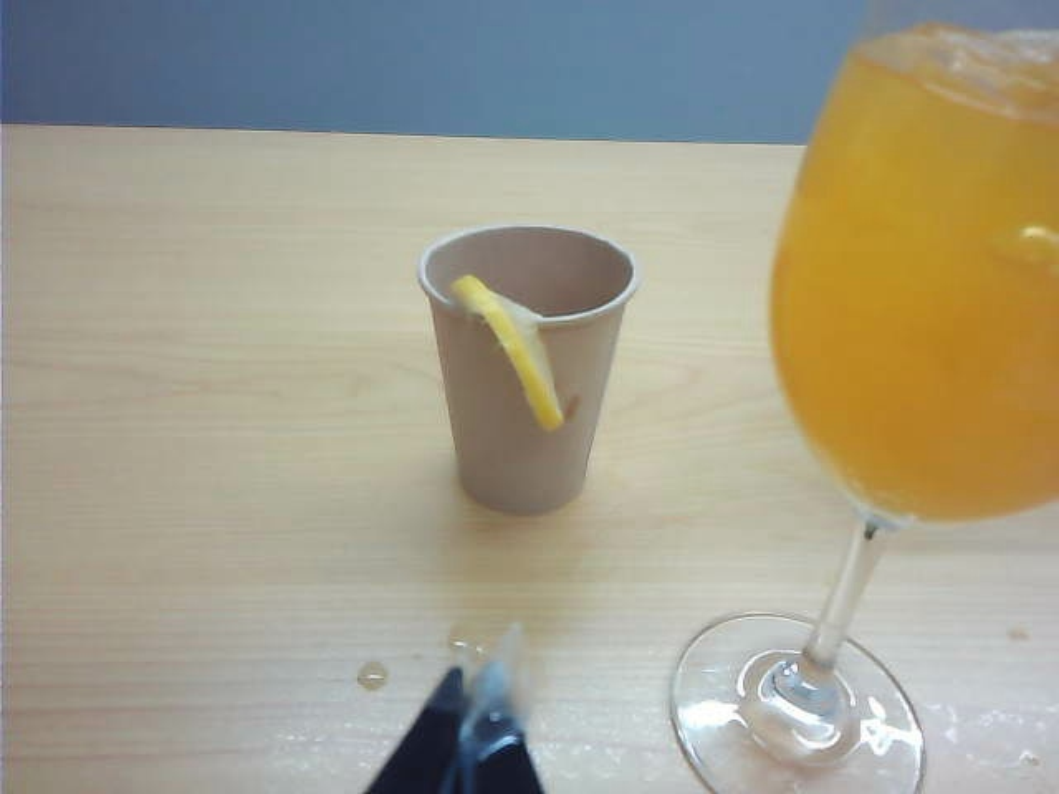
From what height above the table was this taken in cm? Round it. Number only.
21
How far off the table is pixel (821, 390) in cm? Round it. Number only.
13
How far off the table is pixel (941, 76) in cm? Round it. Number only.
18
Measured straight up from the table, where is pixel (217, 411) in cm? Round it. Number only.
0
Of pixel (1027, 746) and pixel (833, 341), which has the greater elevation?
pixel (833, 341)
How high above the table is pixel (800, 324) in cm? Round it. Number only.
14
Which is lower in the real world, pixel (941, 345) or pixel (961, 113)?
pixel (941, 345)
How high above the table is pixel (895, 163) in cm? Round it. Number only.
17
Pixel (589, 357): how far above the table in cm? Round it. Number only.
8
